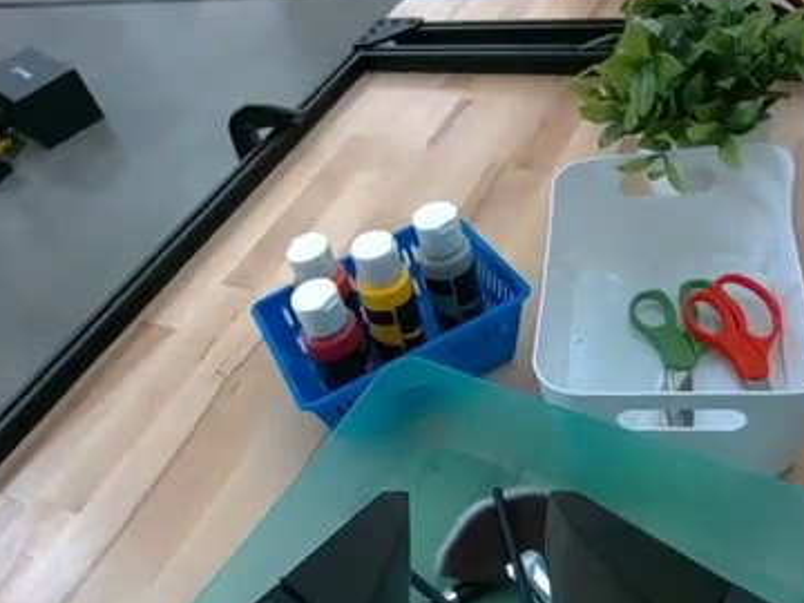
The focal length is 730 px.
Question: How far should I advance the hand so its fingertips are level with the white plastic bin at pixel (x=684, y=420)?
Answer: 231 mm

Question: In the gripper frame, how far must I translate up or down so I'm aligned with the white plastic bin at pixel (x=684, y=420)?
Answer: 77 mm down

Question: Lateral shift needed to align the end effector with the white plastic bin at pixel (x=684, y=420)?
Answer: 120 mm to the right

